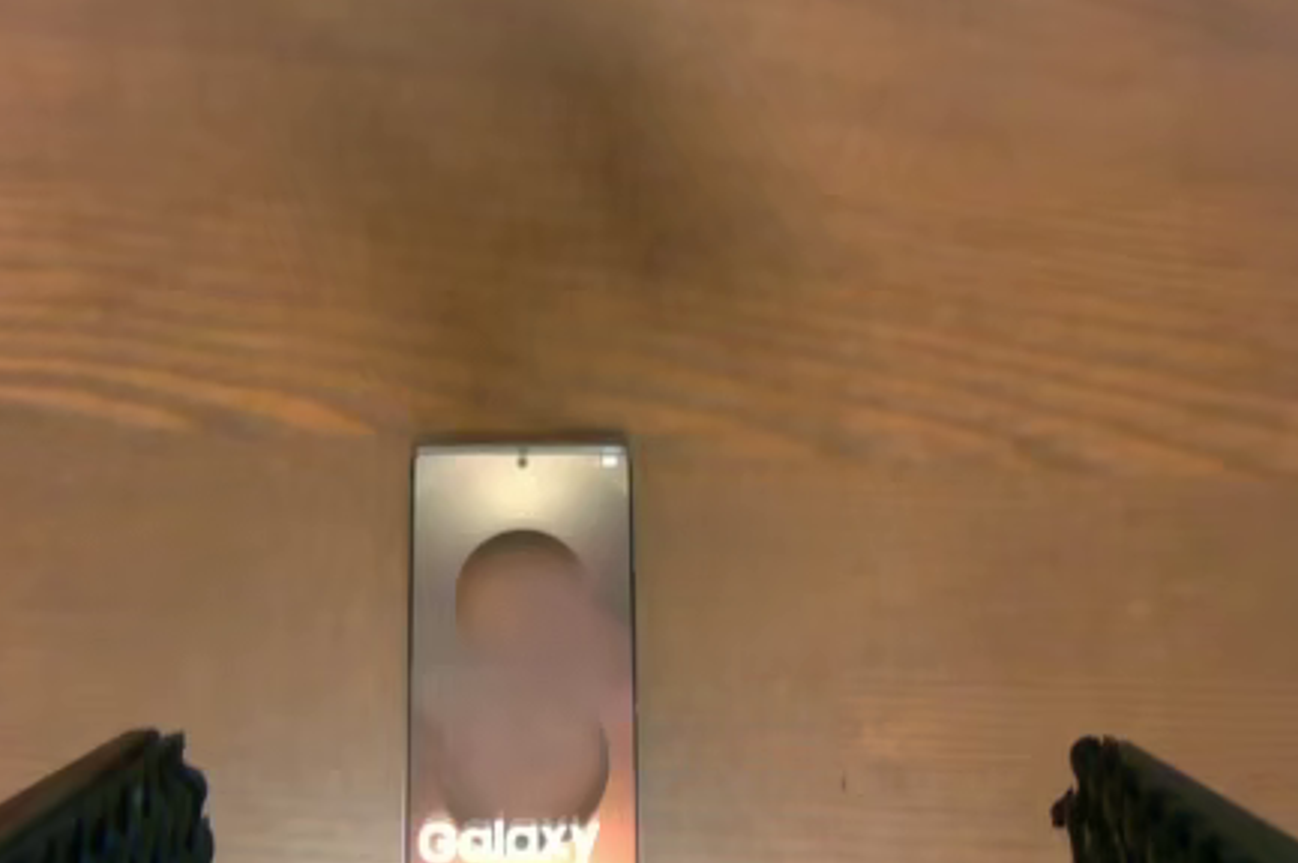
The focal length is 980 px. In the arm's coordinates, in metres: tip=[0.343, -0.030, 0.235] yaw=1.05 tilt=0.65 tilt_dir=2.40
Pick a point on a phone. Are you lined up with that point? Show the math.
Phone: at (523, 774)
Where the gripper would land if it went straight down: (534, 671)
Gap right in the picture ~ -0.003 m
Gap up in the picture ~ -0.033 m
Picture right, in the arm's axes = (cos(yaw), sin(yaw)) = (cos(1.05), sin(1.05)) = (0.498, 0.867)
Picture up, in the arm's axes = (-sin(yaw), cos(yaw)) = (-0.867, 0.498)
Move = gap right * picture right + gap up * picture up = -0.003 * (0.498, 0.867) + (-0.033) * (-0.867, 0.498) = (0.027, -0.019) m
Goal = tip + move = (0.343, -0.030) + (0.027, -0.019) = (0.370, -0.049) m
Distance to move = sqrt(0.027**2 + (-0.019)**2) = 0.033 m
Lined up (within 0.02 m)? 0.033 >= 0.02, so no
